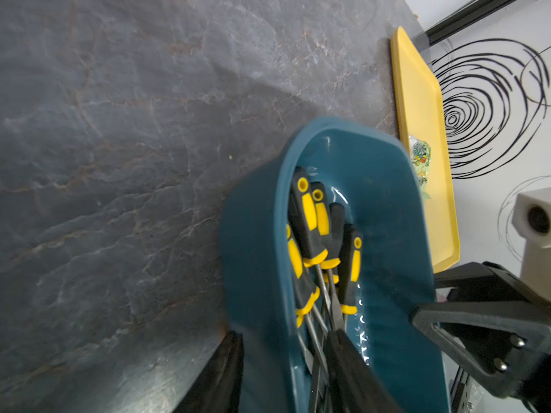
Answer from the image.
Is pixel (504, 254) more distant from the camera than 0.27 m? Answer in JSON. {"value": true}
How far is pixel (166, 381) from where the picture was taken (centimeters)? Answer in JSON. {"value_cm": 10.7}
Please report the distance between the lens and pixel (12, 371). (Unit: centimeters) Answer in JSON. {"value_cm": 7.9}
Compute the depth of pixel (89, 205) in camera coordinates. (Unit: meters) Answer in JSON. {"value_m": 0.097}
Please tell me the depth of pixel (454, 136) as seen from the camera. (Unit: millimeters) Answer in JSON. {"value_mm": 599}
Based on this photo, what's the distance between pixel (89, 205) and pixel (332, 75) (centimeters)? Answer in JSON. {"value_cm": 23.2}
